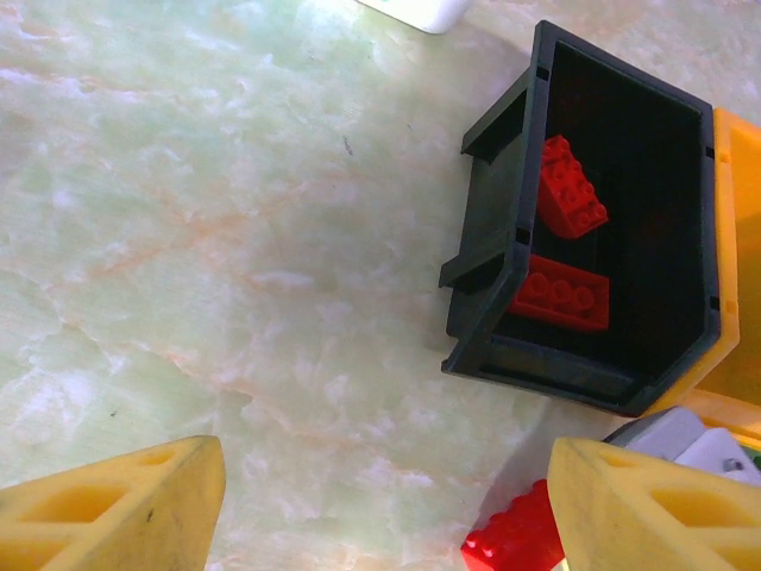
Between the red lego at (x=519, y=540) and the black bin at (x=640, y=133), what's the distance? Close to 244 millimetres.
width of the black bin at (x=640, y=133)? 130 millimetres, roughly.
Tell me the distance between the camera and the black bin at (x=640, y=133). 285 millimetres, roughly.
